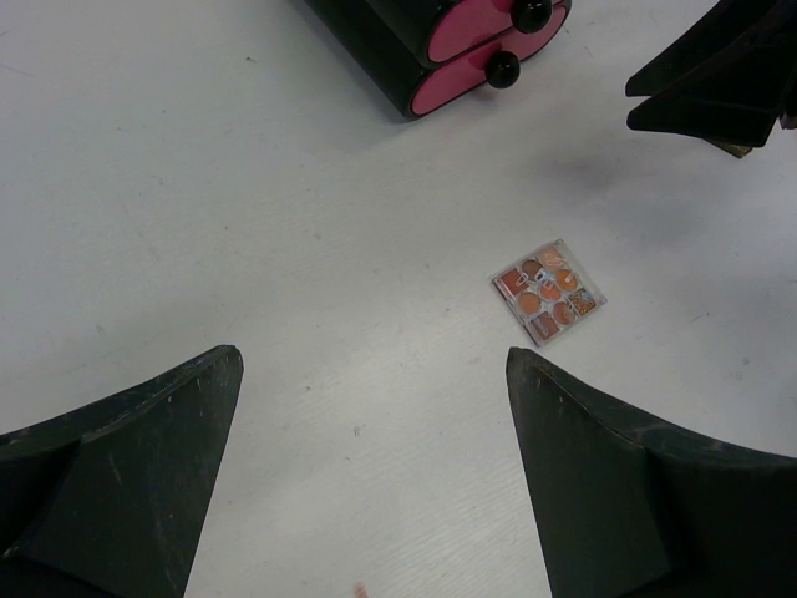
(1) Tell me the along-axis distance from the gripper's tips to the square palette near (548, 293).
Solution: 17.5 cm
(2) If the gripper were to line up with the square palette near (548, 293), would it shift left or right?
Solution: right
